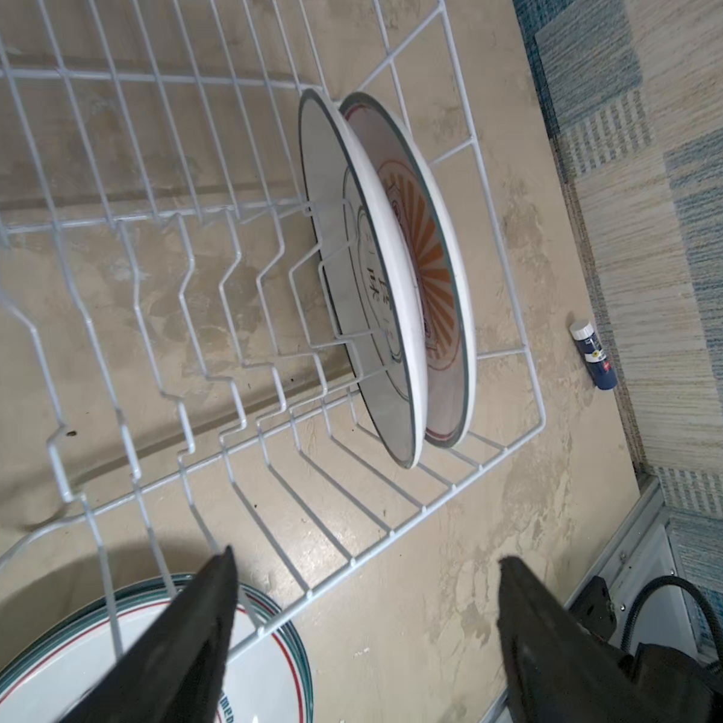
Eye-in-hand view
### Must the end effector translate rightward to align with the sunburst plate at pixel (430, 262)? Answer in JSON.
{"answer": true}

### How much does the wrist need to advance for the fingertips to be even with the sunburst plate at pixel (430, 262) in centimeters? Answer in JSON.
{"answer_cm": 10.8}

